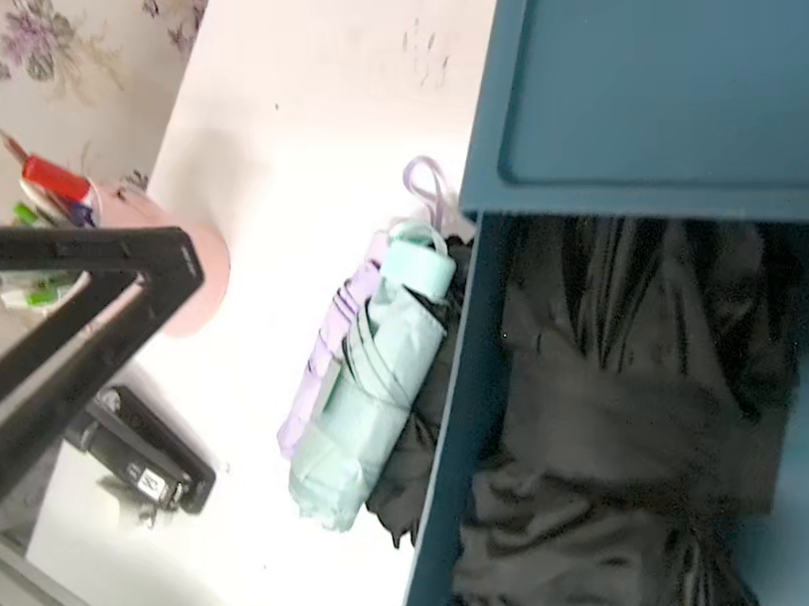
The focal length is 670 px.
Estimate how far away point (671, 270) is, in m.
0.175
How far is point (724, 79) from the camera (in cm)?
15.8
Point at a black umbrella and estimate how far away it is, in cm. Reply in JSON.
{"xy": [606, 456], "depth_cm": 18.0}
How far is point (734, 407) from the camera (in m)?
0.179
